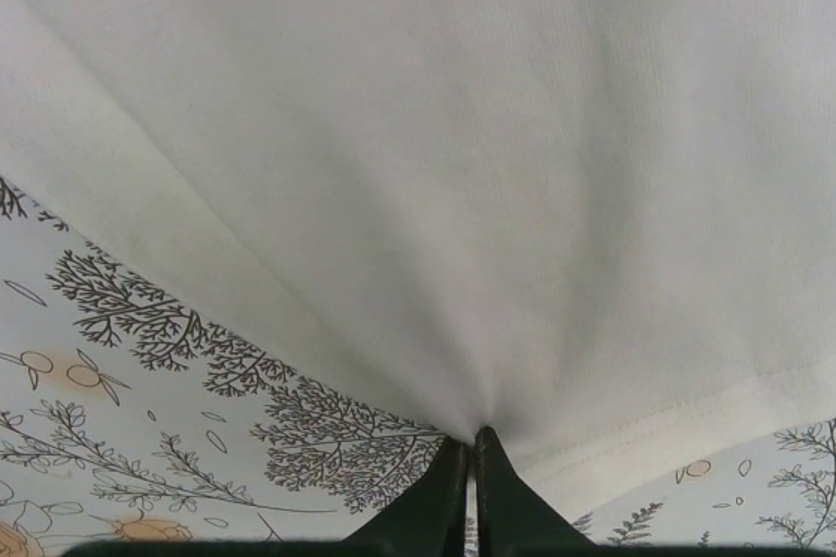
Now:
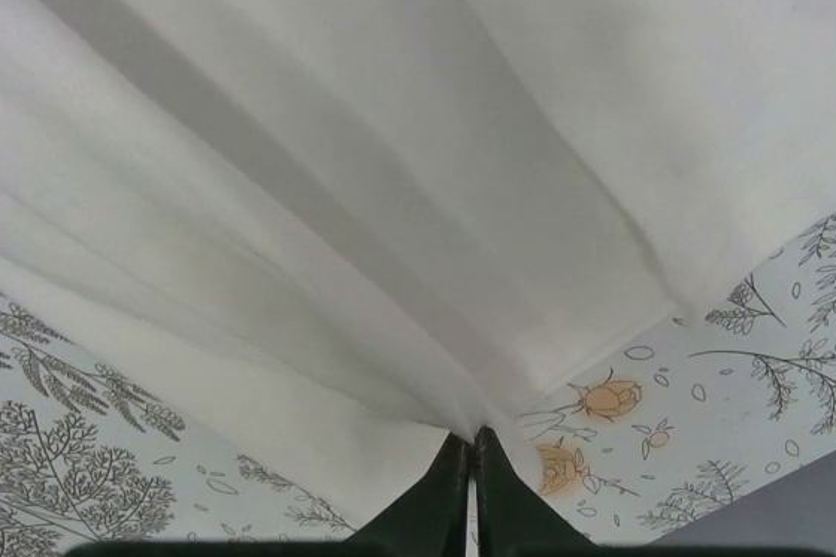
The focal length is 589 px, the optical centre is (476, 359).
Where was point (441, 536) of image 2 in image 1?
on the gripper
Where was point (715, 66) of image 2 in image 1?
out of view
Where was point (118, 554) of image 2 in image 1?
on the gripper
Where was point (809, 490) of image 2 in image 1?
out of view
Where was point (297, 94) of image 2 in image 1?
out of view
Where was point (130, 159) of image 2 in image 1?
out of view
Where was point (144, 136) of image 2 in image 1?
out of view
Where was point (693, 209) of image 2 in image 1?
out of view
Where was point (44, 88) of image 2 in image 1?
out of view
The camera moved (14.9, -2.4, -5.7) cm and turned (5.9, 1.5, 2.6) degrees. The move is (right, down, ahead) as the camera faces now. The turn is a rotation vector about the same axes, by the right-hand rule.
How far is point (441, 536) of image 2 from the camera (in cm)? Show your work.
Match in image 1: it moves with the camera, so can't triangulate
Depth: about 7.8 cm
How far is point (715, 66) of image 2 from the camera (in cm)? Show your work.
Match in image 1: out of view, so can't triangulate
Depth: about 13.4 cm
